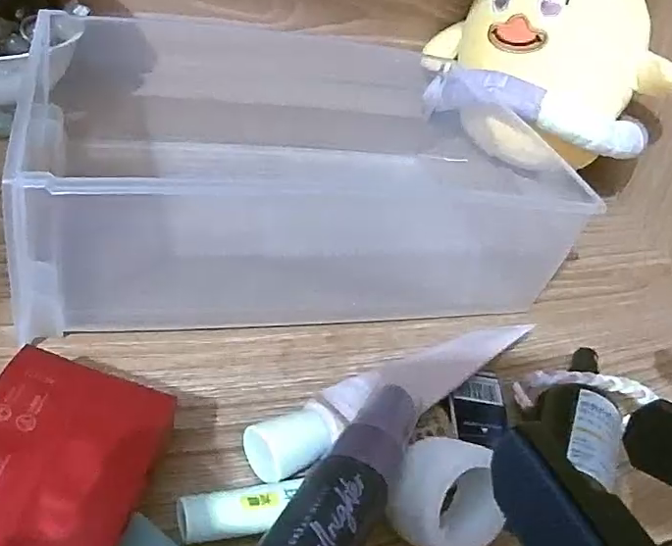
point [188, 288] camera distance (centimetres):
22.3
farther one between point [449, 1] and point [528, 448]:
point [449, 1]
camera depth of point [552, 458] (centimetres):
9.8
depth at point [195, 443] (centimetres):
20.4
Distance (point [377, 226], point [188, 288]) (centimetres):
7.6
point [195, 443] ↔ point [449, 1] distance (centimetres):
42.4
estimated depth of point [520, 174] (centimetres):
32.7
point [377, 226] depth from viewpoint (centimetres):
23.2
